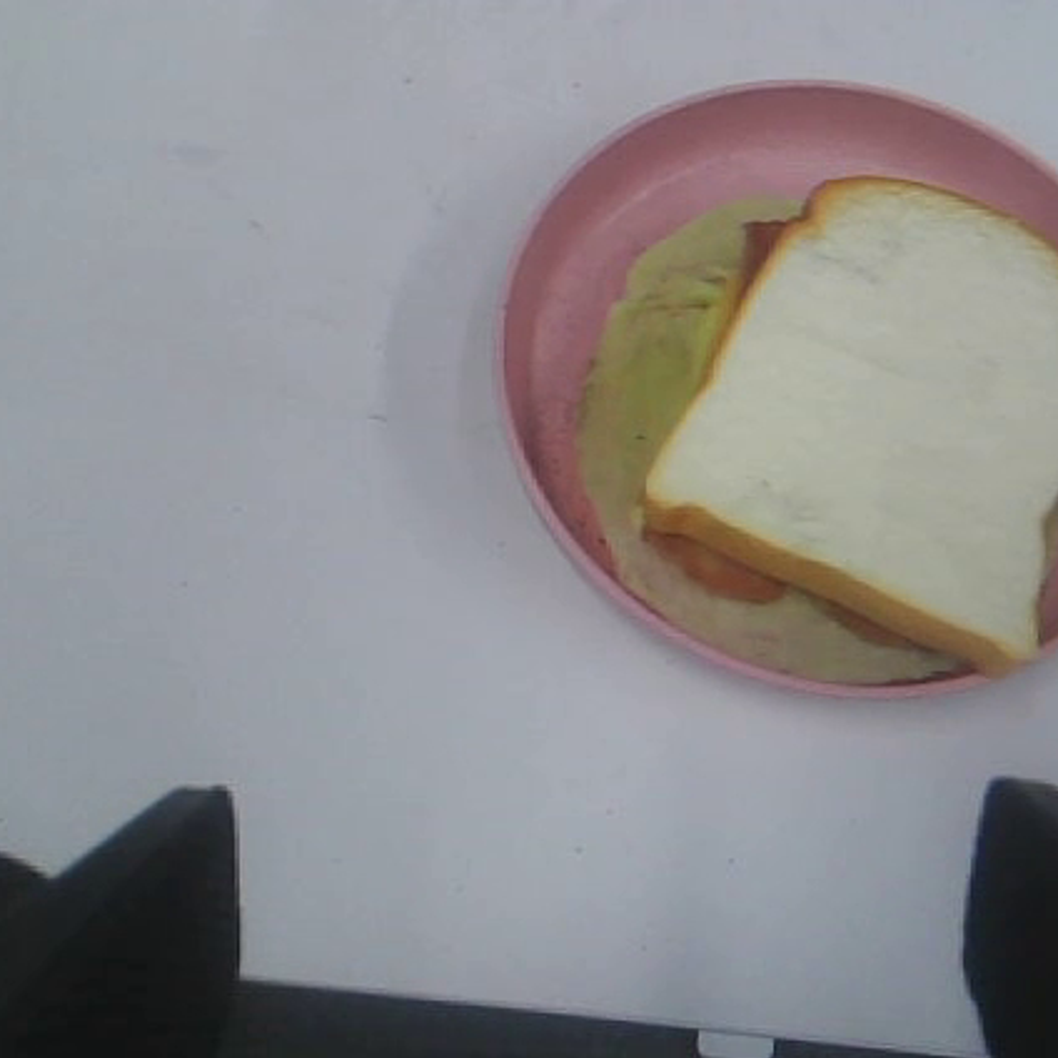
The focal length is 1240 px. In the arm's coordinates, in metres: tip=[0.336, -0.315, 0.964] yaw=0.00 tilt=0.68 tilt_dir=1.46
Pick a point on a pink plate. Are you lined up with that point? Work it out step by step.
Pink plate: at (557, 375)
Spot straight below the gripper: (507, 930)
Error right in the image ≈ 0.011 m
Error up in the image ≈ 0.167 m
Image right, in the arm's axes = (cos(yaw), sin(yaw)) = (cos(0.00), sin(0.00)) = (1.000, 0.000)
Image up, in the arm's axes = (-sin(yaw), cos(yaw)) = (0.000, 1.000)
Move = error right · image right + error up · image up = 0.011 · (1.000, 0.000) + 0.167 · (0.000, 1.000) = (0.011, 0.167) m
Goal = tip + move = (0.336, -0.315) + (0.011, 0.167) = (0.347, -0.148) m
Length of the move = √(0.011² + 0.167²) = 0.167 m
Lined up (within 0.02 m)? 0.167 ≥ 0.02, so no
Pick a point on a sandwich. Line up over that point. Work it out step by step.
Sandwich: at (884, 412)
Spot straight below the gripper: (507, 930)
Error right in the image ≈ 0.098 m
Error up in the image ≈ 0.137 m
Image right, in the arm's axes = (cos(yaw), sin(yaw)) = (cos(0.00), sin(0.00)) = (1.000, 0.000)
Image up, in the arm's axes = (-sin(yaw), cos(yaw)) = (0.000, 1.000)
Move = error right · image right + error up · image up = 0.098 · (1.000, 0.000) + 0.137 · (0.000, 1.000) = (0.098, 0.137) m
Goal = tip + move = (0.336, -0.315) + (0.098, 0.137) = (0.434, -0.178) m
Length of the move = √(0.098² + 0.137²) = 0.168 m
Already lined up (within 0.02 m)? 0.168 ≥ 0.02, so no
